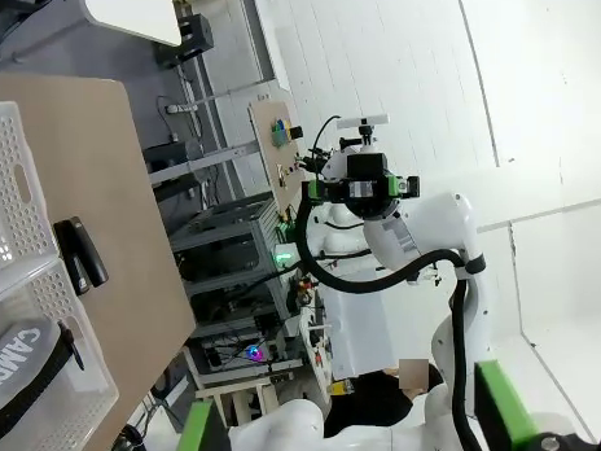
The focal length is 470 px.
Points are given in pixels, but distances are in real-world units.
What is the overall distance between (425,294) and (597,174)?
1.839 metres

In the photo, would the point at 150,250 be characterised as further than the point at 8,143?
Yes

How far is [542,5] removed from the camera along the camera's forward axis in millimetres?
3143

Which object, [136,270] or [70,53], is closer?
[136,270]

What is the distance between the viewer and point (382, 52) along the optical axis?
3.498m

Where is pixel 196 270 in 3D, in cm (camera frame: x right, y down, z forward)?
(-65.0, 27.1, 286.7)

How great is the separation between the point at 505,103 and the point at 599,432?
255.2cm

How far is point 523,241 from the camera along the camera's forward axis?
12.056 ft

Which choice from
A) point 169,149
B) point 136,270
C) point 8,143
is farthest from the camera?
point 169,149

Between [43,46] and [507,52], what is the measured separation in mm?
3308

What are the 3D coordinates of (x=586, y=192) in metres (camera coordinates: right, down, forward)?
(2.401, -0.315, 3.463)

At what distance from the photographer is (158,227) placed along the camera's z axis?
3.360 ft

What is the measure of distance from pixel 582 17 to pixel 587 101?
717mm

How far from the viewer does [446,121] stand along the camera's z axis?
3.555 m

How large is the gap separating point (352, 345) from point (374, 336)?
138mm

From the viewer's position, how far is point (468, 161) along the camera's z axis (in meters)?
3.608

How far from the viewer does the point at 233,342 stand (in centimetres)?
297.6

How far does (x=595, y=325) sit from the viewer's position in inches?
139.78

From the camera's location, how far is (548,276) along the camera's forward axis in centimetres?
370.9

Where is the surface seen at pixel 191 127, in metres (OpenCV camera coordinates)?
(-0.883, -0.790, 3.671)

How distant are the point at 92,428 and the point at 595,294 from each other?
4.309 metres

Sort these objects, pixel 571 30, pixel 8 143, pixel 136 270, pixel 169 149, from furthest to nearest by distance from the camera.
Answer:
1. pixel 571 30
2. pixel 169 149
3. pixel 136 270
4. pixel 8 143

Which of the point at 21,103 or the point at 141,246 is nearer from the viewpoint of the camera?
the point at 21,103
